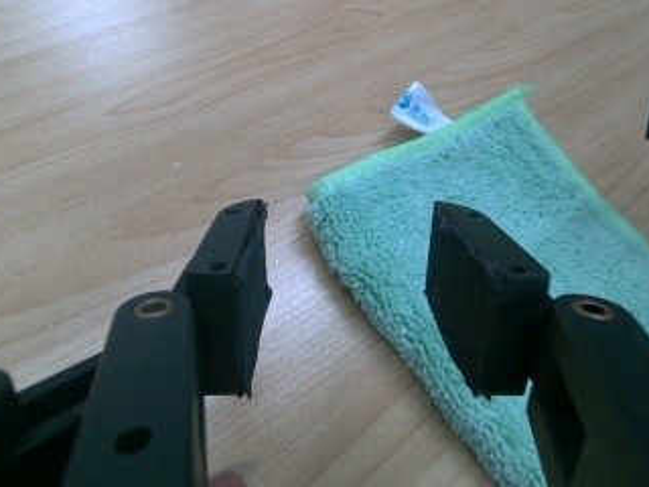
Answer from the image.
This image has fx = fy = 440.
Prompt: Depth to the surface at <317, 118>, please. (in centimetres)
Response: About 20.1 centimetres.

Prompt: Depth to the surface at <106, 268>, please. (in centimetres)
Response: About 15.2 centimetres.

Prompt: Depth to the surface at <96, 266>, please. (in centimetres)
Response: About 15.2 centimetres.

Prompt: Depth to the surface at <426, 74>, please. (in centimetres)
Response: About 22.9 centimetres.

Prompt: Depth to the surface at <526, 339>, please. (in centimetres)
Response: About 7.6 centimetres.

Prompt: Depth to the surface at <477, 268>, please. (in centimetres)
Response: About 8.0 centimetres.

